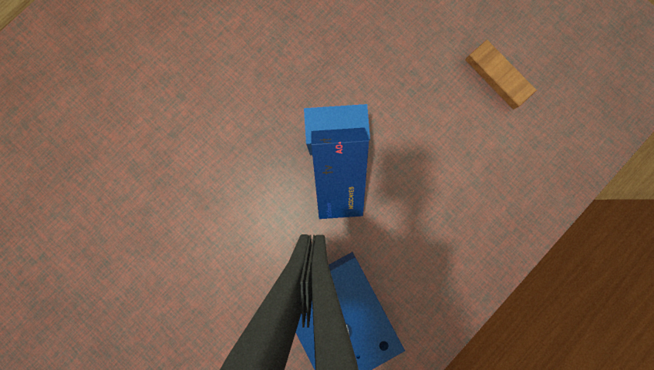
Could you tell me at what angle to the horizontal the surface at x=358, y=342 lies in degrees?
0 deg

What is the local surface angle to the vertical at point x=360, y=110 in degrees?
90 deg

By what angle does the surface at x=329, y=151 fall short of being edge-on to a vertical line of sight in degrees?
44 deg

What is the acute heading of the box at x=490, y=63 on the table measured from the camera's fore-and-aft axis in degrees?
45 deg

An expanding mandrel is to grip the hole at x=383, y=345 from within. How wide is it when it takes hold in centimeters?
1.0 cm

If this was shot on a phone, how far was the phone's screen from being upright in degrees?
86 deg

